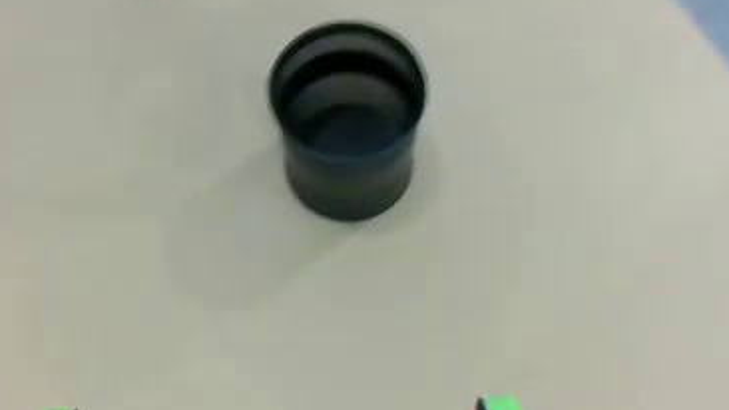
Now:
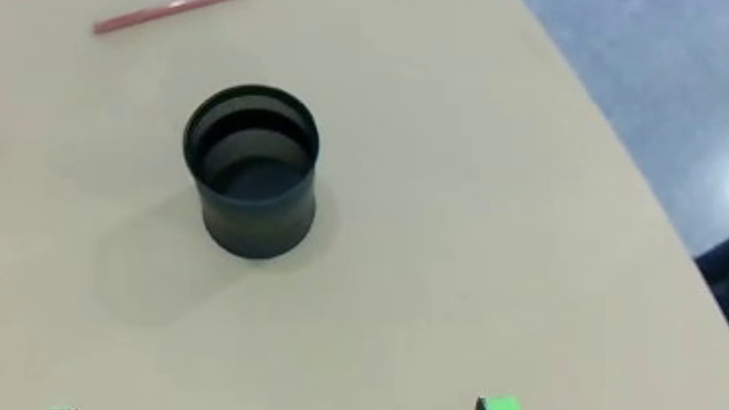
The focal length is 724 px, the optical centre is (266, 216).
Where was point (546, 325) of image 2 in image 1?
[675, 266]
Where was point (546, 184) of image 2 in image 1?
[656, 110]
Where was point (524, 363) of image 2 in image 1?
[657, 310]
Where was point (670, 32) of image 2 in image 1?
out of view
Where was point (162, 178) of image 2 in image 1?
[242, 135]
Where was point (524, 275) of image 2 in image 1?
[647, 213]
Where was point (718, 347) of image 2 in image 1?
out of view
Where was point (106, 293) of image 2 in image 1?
[188, 277]
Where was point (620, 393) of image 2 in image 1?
out of view
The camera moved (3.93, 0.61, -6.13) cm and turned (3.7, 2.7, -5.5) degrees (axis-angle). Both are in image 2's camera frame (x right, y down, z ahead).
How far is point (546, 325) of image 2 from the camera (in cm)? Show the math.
Match in image 1: (675, 266)
Lens distortion: too large to triangulate
Depth ≈ 48.1 cm
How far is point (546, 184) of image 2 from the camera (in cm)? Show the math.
Match in image 1: (656, 110)
Lens distortion: too large to triangulate
Depth ≈ 52.3 cm
